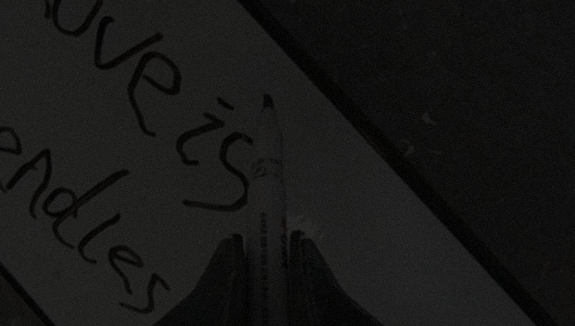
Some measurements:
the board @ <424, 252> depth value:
24.8 cm
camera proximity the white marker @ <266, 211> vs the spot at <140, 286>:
The white marker @ <266, 211>
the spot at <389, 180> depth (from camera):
24.5 cm
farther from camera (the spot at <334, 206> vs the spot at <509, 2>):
The spot at <509, 2>
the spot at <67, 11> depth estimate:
27.9 cm
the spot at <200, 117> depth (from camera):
26.9 cm
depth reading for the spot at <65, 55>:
28.6 cm
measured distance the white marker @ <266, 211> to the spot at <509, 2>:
36.4 cm
